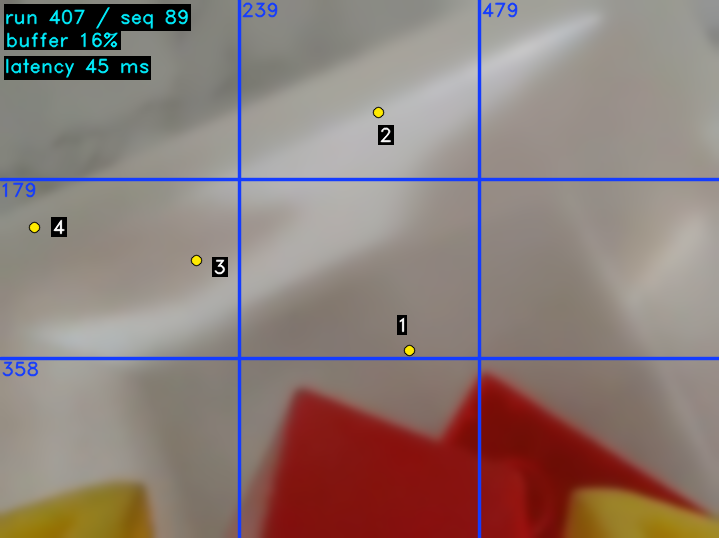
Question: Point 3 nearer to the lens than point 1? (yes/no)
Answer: Yes.

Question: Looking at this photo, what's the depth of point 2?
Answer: 12.5 cm.

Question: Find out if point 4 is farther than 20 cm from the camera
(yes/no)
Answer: No.

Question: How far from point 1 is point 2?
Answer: 8.0 cm.

